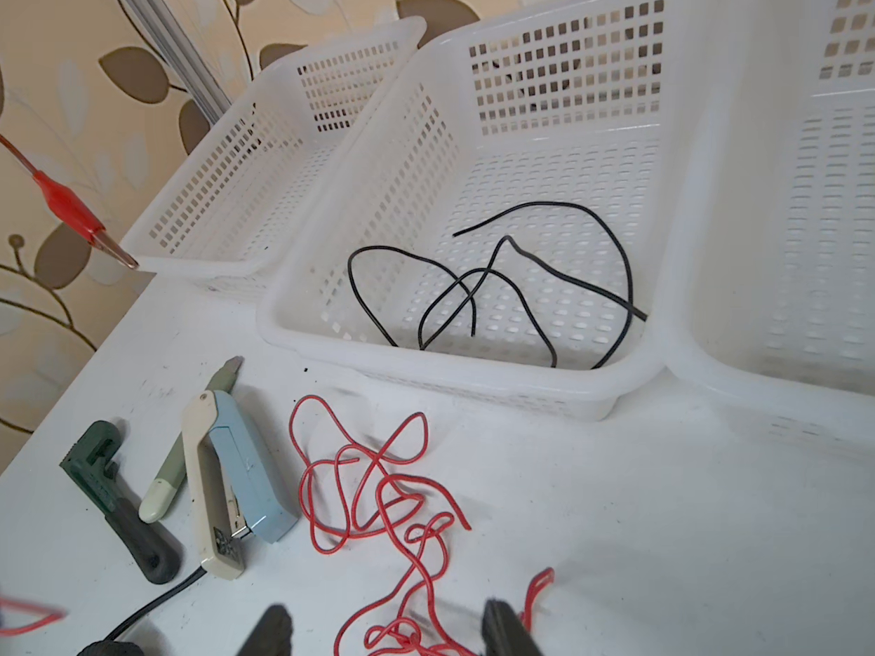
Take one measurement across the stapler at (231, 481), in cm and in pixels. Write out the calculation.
Actual span ~ 7.0 cm
Endpoints: (191, 489), (278, 474)
Span in pixels = sqrt((278 - 191)**2 + (489 - 474)**2) = 88 px
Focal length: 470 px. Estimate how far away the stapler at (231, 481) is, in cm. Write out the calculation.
Depth = focal length * actual span / span in pixels = 470 * 7.0 / 88 = 37.4 cm
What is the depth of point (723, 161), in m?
0.23
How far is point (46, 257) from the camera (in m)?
0.64
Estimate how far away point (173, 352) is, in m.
0.56
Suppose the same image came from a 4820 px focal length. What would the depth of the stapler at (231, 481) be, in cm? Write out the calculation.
Depth = focal length * actual span / span in pixels = 4820 * 7.0 / 88 = 383.4 cm
